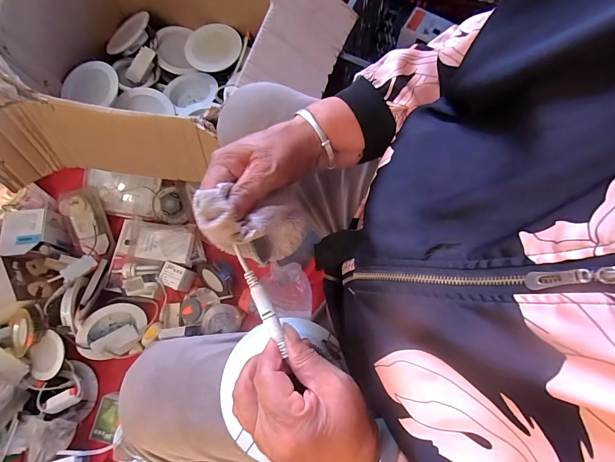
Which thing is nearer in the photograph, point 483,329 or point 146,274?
point 483,329

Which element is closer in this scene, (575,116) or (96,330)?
(575,116)

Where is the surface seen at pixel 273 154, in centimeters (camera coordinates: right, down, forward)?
(-2.8, -6.3, 28.2)

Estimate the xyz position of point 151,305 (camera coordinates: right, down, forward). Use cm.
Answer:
(-36.0, 17.3, 79.1)

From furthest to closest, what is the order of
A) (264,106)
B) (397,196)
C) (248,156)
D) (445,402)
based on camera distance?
(264,106), (248,156), (397,196), (445,402)

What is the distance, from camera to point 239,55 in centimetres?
86.2

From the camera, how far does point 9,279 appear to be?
704mm

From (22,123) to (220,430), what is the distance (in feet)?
2.03

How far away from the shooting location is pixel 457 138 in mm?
235

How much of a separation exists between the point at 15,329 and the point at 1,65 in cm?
50.7

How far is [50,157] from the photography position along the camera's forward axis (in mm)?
670

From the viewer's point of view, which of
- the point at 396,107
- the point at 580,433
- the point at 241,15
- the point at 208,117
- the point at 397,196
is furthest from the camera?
the point at 241,15

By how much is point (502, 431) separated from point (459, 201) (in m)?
0.13

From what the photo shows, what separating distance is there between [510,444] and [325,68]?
62.7 centimetres

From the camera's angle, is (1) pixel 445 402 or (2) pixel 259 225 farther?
(2) pixel 259 225

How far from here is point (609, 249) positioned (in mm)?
141

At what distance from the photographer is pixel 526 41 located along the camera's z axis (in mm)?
183

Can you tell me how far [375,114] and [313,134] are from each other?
71mm

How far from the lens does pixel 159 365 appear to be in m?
0.34

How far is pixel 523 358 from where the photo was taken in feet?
0.52

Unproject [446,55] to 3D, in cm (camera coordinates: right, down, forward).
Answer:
(11.9, -15.1, 29.5)

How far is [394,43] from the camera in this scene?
3.298 ft

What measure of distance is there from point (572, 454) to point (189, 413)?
0.962 ft
